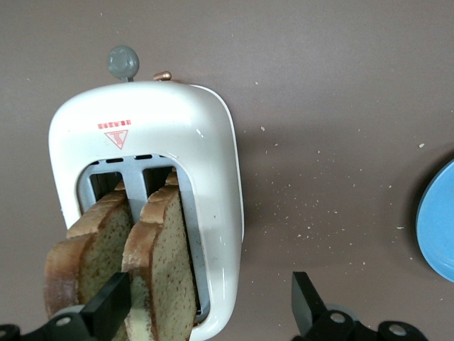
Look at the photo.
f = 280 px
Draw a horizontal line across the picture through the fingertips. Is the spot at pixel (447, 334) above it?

no

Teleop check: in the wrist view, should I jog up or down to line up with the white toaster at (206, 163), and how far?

up by 66mm

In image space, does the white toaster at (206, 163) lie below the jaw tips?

no

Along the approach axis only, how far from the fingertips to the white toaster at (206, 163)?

about 38mm

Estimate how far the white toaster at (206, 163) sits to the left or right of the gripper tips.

left by 6mm

